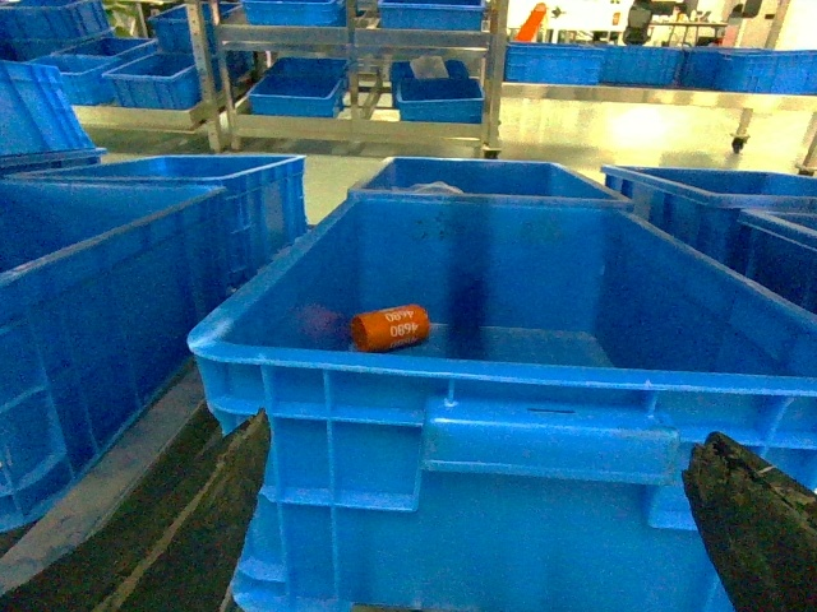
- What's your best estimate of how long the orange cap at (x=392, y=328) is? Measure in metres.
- 0.088 m
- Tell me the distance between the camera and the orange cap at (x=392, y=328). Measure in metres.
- 0.568 m
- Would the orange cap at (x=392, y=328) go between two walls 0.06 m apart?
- yes
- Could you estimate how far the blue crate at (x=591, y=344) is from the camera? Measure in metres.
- 0.619 m
